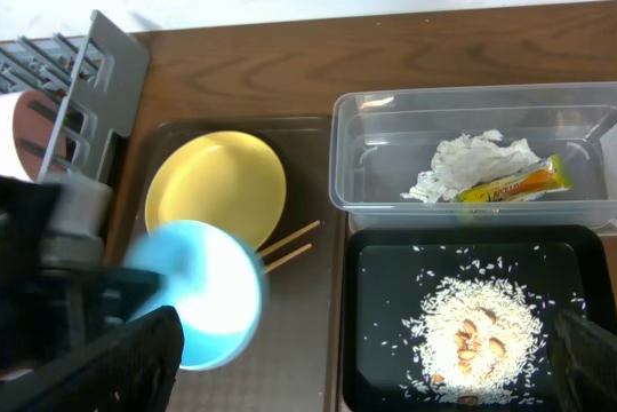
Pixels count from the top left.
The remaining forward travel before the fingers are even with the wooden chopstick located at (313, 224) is 33.4 cm.
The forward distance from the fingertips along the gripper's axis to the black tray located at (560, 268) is 27.3 cm.
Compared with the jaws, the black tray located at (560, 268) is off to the right.
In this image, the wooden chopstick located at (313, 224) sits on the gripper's left.
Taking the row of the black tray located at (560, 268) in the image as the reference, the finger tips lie below it.
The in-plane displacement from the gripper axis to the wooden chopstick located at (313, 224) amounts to 6.0 cm left and 14.2 cm down.
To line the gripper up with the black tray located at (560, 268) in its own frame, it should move 22.1 cm right and 16.3 cm down.
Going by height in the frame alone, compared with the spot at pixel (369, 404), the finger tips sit higher.
